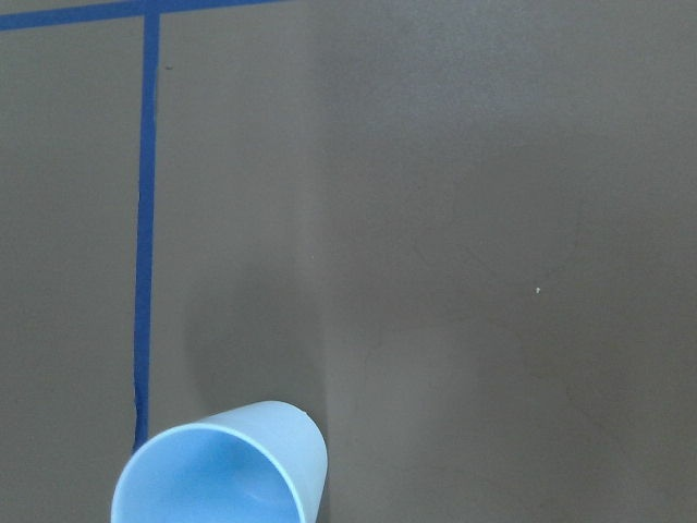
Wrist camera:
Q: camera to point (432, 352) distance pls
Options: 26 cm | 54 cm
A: 26 cm
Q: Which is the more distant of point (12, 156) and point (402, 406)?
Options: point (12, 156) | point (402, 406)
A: point (12, 156)
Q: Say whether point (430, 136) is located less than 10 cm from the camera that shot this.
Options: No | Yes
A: No
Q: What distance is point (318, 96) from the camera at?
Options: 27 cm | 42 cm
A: 27 cm
